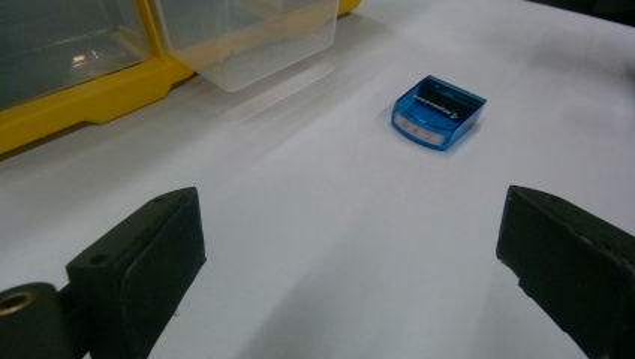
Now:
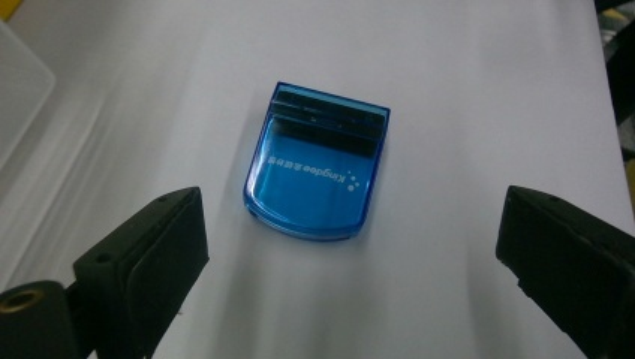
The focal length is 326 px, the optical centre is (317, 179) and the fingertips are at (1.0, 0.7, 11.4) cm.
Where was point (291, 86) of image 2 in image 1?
[435, 78]
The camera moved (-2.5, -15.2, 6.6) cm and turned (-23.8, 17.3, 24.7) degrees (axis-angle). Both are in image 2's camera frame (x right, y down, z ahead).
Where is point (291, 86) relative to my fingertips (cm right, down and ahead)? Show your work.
Match in image 1: (435, 78)
Lens distortion: small
With the camera's turn undone = (435, 78) rotated by (23.8, -17.3, -24.7) degrees = (253, -123)
Shift in y = -123 - 86 = -209 px
Pixels from centre = -123 - 179 = -302 px
Depth = (focal length * move down - pixels from centre * move ahead) / shift = (326 * (-15.2) - (-302) * 6.6) / (-209) = (-4955.2 - (-1993.2)) / (-209) = -2962 / (-209) = 14.2 cm
Right of the camera = (x - centre x) * depth / focal length = (291 - 317) * 14.2 / 326 = -1.1 cm
Down from the camera = (y - centre y) * depth / focal length = (86 - 179) * 14.2 / 326 = -4.1 cm
Offset = (right, down, depth) - fingertips = (-1.1, -4.1, 14.2) - (1.0, 0.7, 11.4) = (-2.1, -4.8, 2.8) cm
Between the fingers? no
